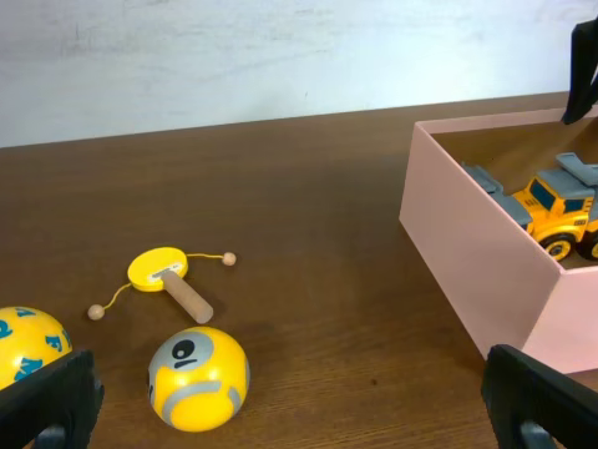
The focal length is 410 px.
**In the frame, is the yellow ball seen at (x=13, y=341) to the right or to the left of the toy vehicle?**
left

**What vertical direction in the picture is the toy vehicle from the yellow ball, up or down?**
up

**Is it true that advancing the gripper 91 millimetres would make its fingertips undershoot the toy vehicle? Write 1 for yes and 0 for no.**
1

